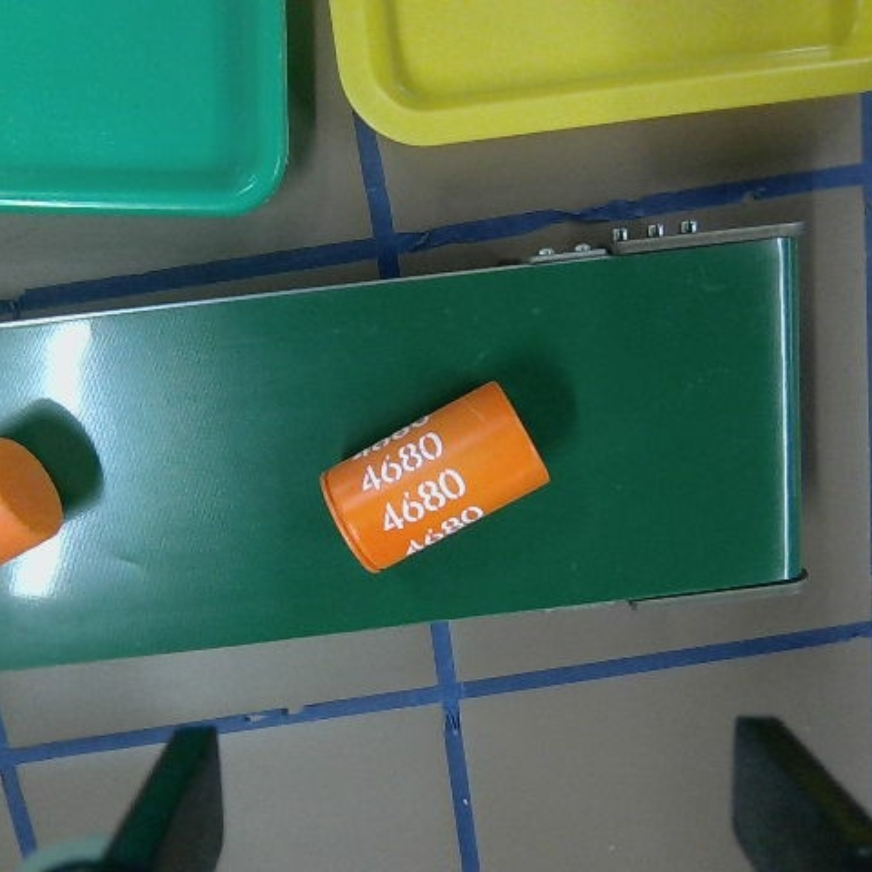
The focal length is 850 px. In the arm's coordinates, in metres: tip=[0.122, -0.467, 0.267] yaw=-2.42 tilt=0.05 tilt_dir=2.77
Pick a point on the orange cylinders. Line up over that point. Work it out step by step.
Orange cylinders: pixel (435, 478)
Spot straight below the gripper: (429, 514)
Error right in the image ≈ 0.003 m
Error up in the image ≈ 0.014 m
Image right, in the arm's axes = (cos(yaw), sin(yaw)) = (cos(-2.42), sin(-2.42)) = (-0.751, -0.661)
Image up, in the arm's axes = (-sin(yaw), cos(yaw)) = (0.661, -0.751)
Move = error right × image right + error up × image up = 0.003 × (-0.751, -0.661) + 0.014 × (0.661, -0.751) = (0.007, -0.012) m
Target = tip + move = (0.122, -0.467) + (0.007, -0.012) = (0.129, -0.479) m
Distance to move = √(0.007² + (-0.012)²) = 0.014 m
Lined up before moving (within 0.02 m)? 0.014 < 0.02, so yes
